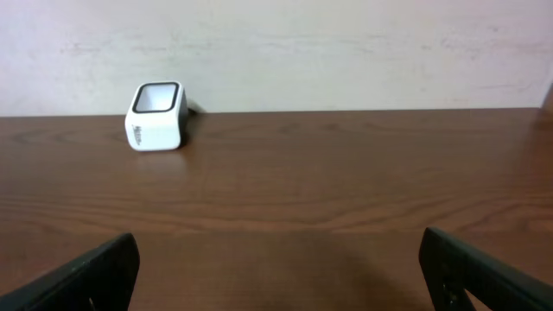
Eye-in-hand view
Report the depth value at the spot at (354, 283). Use a full sentence.
The camera is separated from the spot at (354, 283) by 0.261 m.
Tell me the distance between the camera and the spot at (53, 124). Use a full sentence.
The spot at (53, 124) sits 0.580 m from the camera.
At what distance from the camera does the spot at (519, 174) appear? Use a full sentence.
The estimated depth of the spot at (519, 174) from the camera is 0.400 m.
